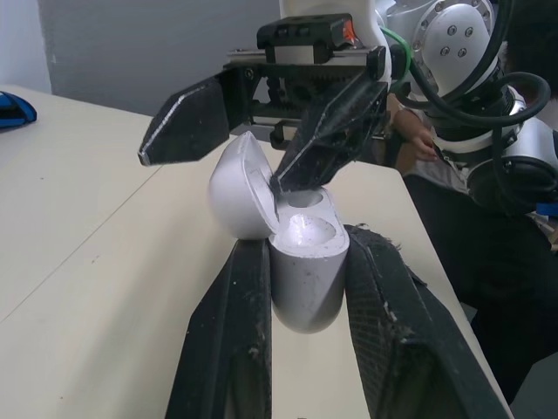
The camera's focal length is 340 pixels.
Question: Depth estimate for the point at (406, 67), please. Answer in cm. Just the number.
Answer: 17.9

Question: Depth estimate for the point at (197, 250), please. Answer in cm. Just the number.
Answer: 31.6

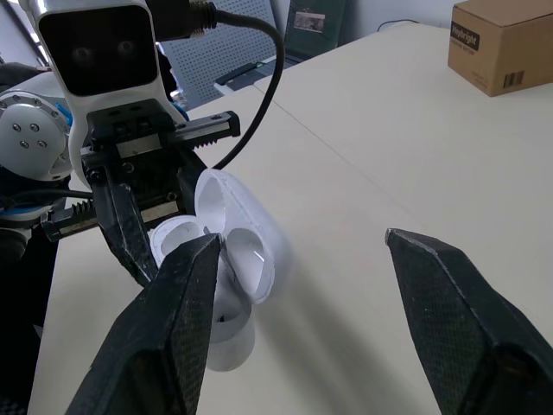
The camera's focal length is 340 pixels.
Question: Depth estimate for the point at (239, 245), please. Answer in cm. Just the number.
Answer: 10.0

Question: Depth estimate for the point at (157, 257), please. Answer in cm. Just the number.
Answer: 11.4

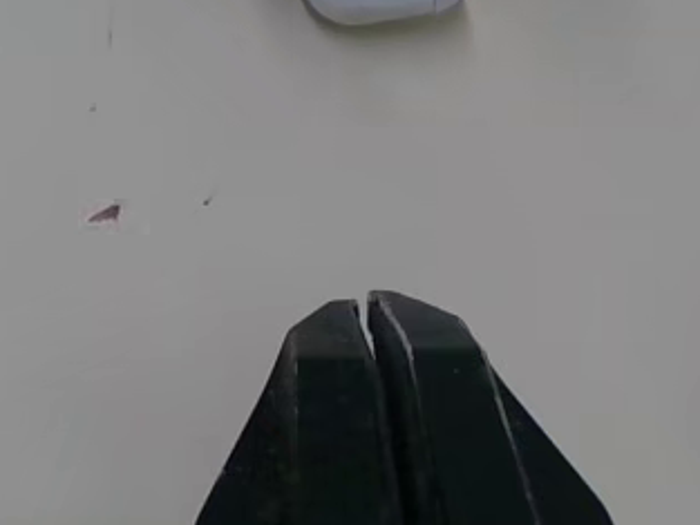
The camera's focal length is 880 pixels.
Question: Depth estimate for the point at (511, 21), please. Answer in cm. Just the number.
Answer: 22.8

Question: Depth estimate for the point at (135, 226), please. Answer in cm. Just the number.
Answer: 18.6

